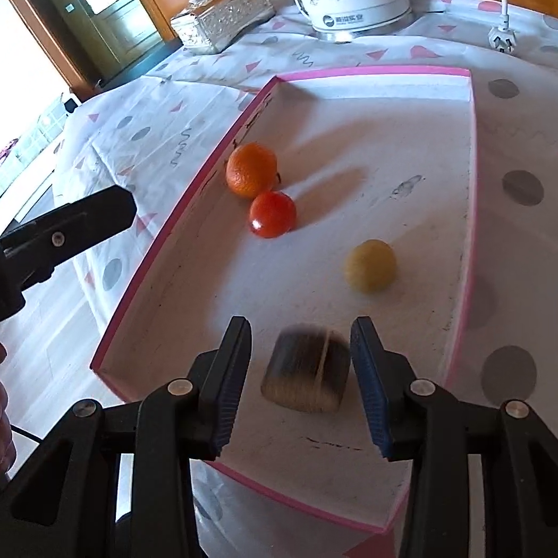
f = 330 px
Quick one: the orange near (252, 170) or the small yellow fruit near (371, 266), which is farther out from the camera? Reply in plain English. Probably the orange.
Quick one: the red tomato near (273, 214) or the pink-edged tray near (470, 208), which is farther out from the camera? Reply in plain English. Probably the red tomato.
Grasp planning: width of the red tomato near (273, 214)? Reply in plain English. It measures about 2.9 cm.
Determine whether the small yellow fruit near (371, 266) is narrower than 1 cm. no
